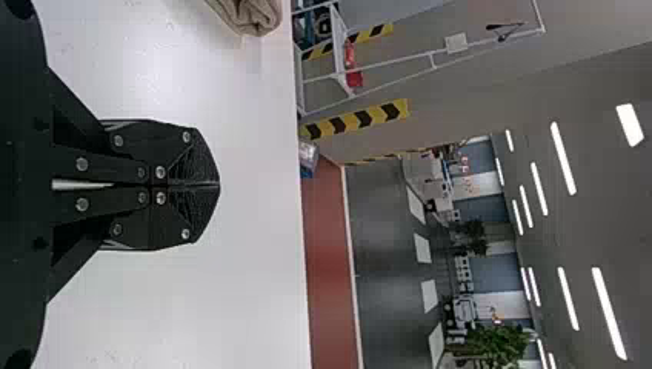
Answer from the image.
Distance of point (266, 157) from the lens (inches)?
About 17.6 inches.

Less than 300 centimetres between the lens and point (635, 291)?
No.

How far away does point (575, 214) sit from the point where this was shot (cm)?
About 562.8 centimetres.

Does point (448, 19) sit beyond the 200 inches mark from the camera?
No.

